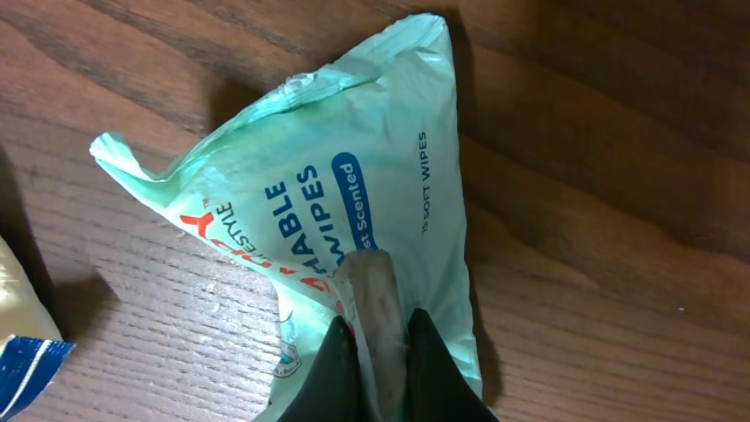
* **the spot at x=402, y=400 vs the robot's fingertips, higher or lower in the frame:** lower
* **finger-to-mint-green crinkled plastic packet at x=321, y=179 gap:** 1.7 inches
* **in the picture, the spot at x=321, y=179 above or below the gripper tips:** above
